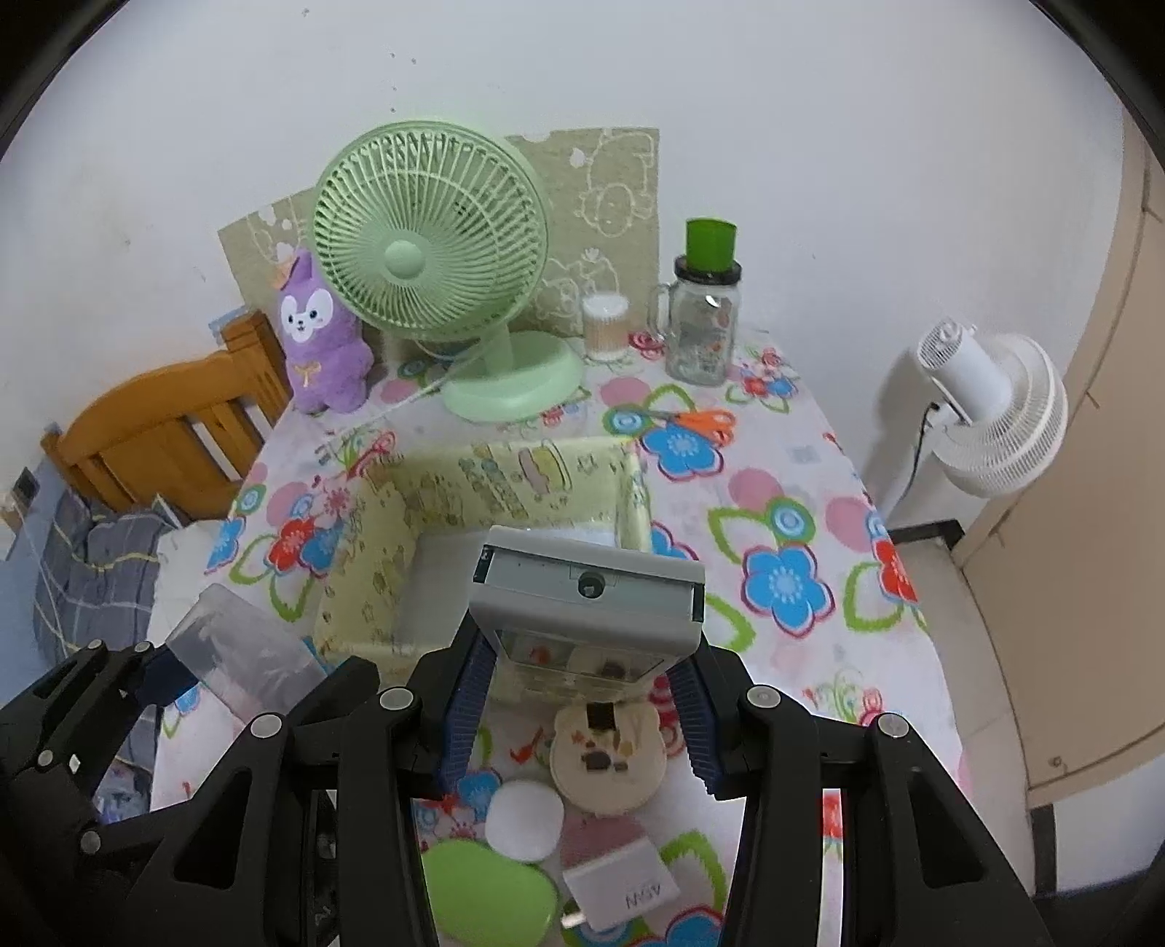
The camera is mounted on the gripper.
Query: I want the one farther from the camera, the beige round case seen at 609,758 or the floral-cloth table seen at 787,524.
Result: the floral-cloth table
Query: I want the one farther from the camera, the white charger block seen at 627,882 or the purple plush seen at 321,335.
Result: the purple plush
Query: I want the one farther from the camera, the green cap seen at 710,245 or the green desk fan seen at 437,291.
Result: the green cap
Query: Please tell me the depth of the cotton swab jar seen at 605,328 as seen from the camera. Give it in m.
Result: Maybe 0.499m.
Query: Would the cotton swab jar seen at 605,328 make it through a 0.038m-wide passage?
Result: no
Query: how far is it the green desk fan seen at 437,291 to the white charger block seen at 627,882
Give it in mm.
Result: Around 428mm.
